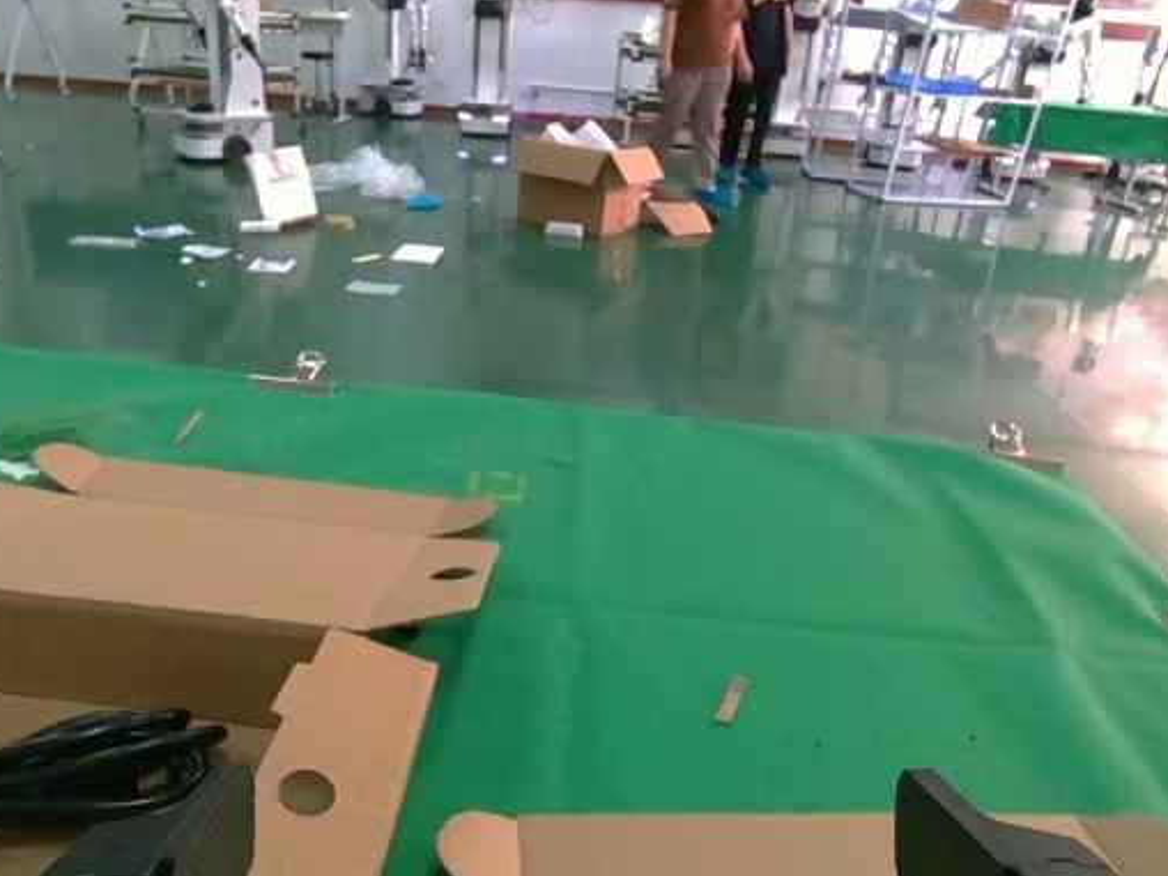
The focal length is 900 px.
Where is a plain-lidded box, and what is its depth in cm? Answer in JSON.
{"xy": [592, 189], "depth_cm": 421.7}
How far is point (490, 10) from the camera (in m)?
6.040
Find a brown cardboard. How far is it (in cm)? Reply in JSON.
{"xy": [127, 479], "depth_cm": 60.0}
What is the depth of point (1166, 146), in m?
4.271
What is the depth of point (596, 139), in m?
4.247
